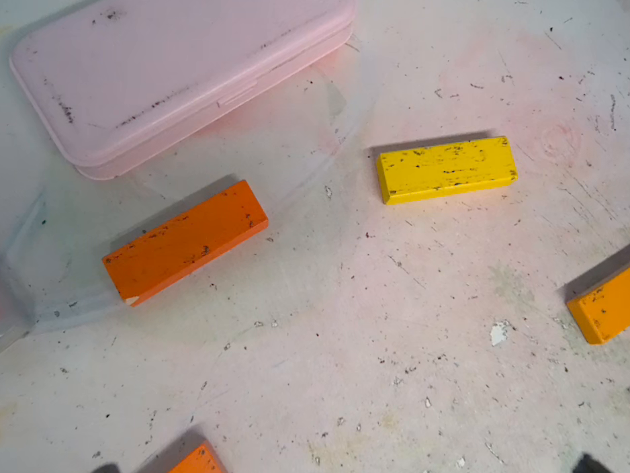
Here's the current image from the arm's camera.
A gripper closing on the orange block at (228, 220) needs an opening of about 1.2 in.
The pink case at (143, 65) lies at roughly 10.3 in from the camera.
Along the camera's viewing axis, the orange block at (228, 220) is 10.3 in out.
